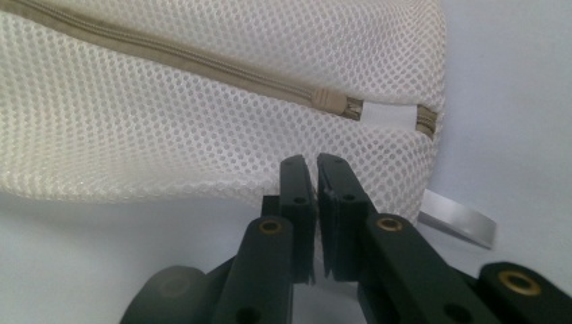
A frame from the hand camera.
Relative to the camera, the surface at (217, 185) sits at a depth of 11.0 cm.
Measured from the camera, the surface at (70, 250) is 13.2 cm away.
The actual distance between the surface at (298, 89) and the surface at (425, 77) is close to 6.7 cm.
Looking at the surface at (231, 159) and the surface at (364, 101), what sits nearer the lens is the surface at (231, 159).
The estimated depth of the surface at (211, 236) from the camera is 11.7 cm.
